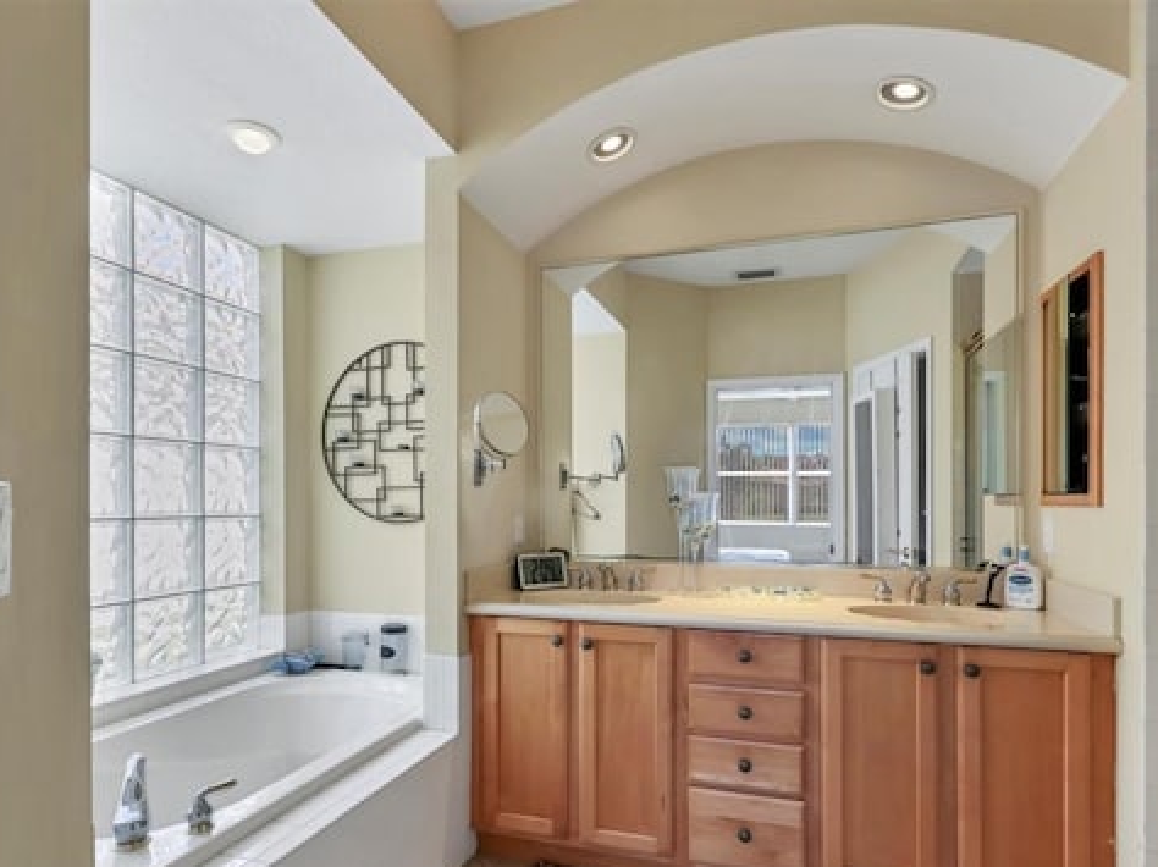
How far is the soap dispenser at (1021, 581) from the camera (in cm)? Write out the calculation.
Endpoints: (1025, 546), (1022, 610)
Real size: about 19.9 cm
Size in the image = sqrt((1025 - 1022)^2 + (610 - 546)^2) = 64 px
Focal length: about 720 px
Depth = focal length * real size / size in the image = 720 * 19.9 / 64 = 223.9 cm
